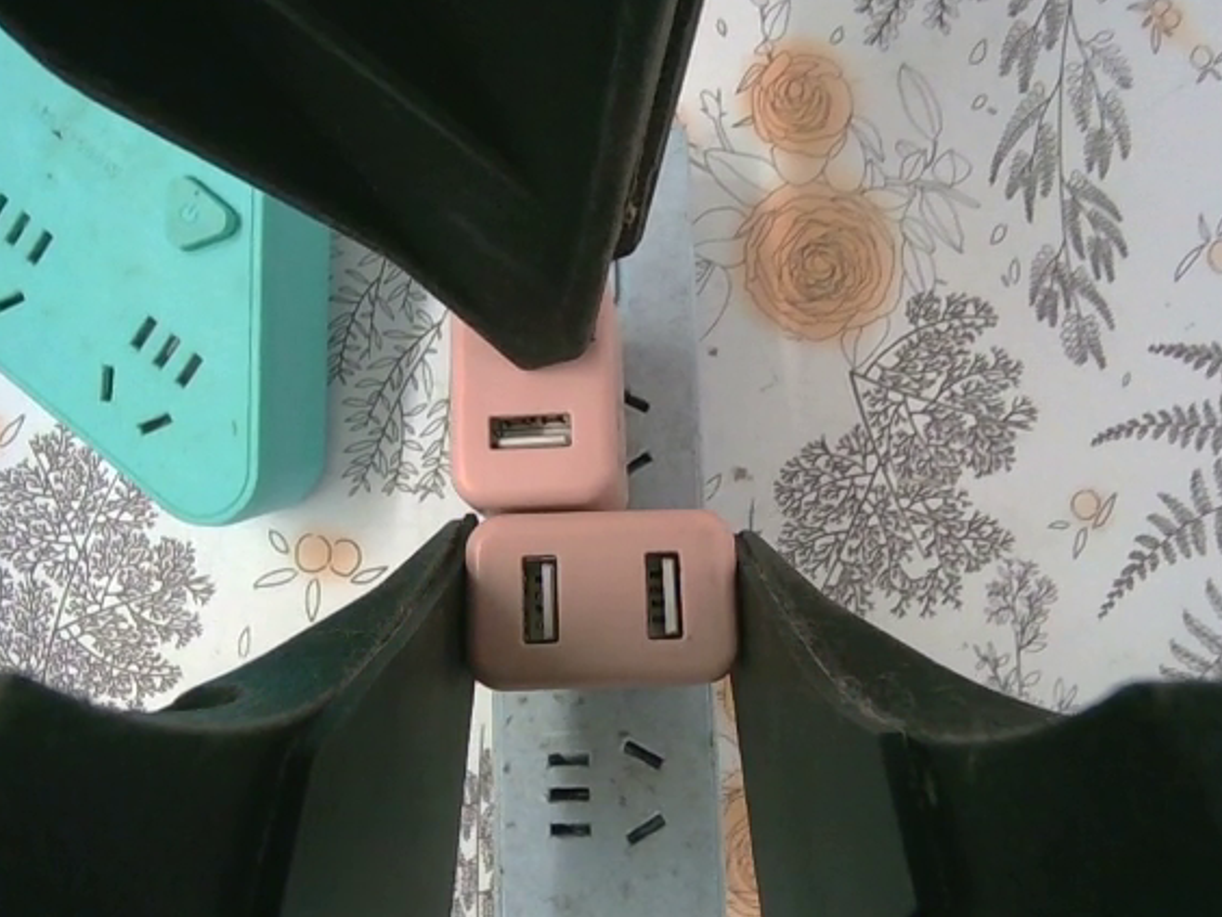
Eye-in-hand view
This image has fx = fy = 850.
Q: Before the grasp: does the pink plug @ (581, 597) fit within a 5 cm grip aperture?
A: Yes
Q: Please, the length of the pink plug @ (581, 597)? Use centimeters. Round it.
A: 4
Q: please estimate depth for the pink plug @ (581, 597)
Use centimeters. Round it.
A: 12
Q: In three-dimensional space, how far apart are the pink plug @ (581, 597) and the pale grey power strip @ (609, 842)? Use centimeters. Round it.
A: 7
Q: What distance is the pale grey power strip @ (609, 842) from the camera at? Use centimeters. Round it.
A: 17
